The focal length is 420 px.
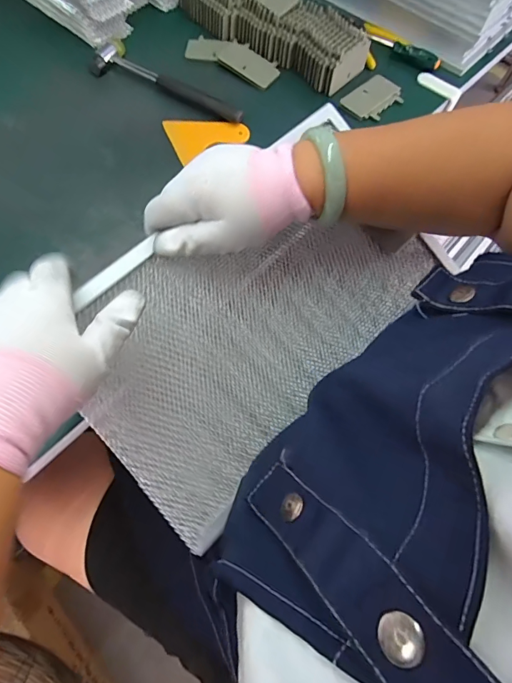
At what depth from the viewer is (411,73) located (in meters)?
0.58

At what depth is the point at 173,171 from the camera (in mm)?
490

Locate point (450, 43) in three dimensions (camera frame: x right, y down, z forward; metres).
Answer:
(0.266, -0.412, 0.565)

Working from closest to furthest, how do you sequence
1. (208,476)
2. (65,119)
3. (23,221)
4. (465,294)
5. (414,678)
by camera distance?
(414,678) < (465,294) < (208,476) < (23,221) < (65,119)

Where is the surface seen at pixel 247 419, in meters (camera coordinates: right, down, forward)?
(-0.009, 0.060, 0.349)

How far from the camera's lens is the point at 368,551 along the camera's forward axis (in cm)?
17.7

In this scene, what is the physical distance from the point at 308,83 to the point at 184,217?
1.307 feet

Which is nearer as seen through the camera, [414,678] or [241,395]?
[414,678]

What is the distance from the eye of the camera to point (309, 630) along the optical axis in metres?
0.18

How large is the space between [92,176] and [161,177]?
8.5cm

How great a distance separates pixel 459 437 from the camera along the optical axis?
0.17 meters

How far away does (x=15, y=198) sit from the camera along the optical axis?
474 millimetres

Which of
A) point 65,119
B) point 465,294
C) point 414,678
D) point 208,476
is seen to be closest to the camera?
point 414,678

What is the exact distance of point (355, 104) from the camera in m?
0.55

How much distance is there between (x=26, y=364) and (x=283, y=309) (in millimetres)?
216

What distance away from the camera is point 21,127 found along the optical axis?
508 mm

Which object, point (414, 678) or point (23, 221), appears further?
point (23, 221)

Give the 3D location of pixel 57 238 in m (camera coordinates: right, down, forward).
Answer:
(-0.227, -0.118, 0.449)

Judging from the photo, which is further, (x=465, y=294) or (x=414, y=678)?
(x=465, y=294)

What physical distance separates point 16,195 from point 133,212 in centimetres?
15.6

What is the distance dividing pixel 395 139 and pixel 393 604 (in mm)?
278

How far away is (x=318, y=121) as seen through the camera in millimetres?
373

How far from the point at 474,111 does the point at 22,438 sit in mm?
354
